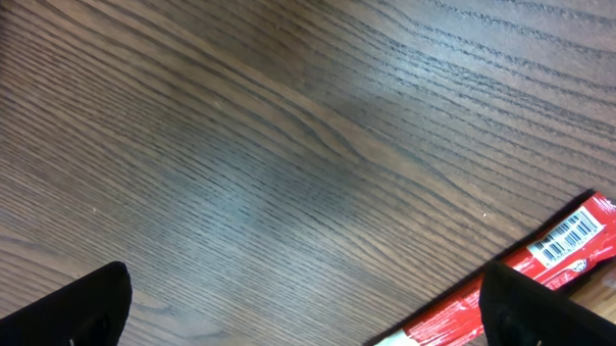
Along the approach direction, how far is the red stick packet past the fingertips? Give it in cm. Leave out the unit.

6.2

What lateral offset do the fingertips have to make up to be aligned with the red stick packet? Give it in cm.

right by 14.6

